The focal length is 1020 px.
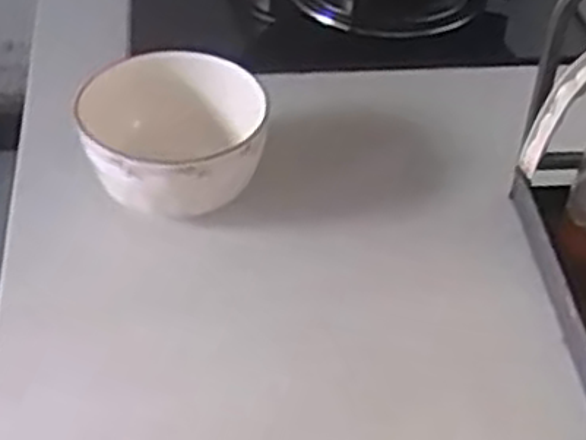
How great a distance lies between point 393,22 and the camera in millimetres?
930

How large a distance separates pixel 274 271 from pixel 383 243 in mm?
82

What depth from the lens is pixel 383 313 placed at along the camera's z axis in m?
0.679

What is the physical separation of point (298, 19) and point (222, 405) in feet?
1.548

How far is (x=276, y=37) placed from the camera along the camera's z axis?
1032 mm

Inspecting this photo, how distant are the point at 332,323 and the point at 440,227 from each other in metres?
0.115

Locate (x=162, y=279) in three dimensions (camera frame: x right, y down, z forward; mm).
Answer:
(-88, 41, 694)

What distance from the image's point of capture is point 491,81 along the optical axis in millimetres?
877

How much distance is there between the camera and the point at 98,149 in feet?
2.225

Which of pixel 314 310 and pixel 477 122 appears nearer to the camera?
pixel 314 310

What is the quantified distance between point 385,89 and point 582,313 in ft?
0.971

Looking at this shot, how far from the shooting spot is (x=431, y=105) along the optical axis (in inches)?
33.74

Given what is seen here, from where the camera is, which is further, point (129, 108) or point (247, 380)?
point (129, 108)

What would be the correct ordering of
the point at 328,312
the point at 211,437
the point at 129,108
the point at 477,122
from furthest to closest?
the point at 477,122 → the point at 129,108 → the point at 328,312 → the point at 211,437

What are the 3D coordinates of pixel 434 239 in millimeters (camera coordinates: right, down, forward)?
(101, 14, 725)

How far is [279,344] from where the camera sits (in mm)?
667

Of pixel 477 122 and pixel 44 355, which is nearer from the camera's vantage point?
pixel 44 355

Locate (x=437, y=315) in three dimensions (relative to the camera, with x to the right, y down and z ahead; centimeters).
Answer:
(9.5, 6.3, 67.1)

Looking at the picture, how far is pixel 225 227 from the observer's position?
735mm

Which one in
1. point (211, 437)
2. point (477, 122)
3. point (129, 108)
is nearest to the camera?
point (211, 437)

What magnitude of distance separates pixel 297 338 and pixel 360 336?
0.135ft

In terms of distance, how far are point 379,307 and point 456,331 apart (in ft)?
0.180

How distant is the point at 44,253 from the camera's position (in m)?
0.696
